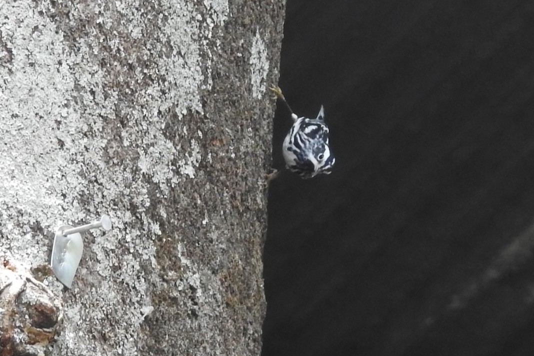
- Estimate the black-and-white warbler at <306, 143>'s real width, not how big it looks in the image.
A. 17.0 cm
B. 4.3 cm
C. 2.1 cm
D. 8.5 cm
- B.
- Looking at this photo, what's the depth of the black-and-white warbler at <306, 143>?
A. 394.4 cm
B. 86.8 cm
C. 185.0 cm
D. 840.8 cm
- B.
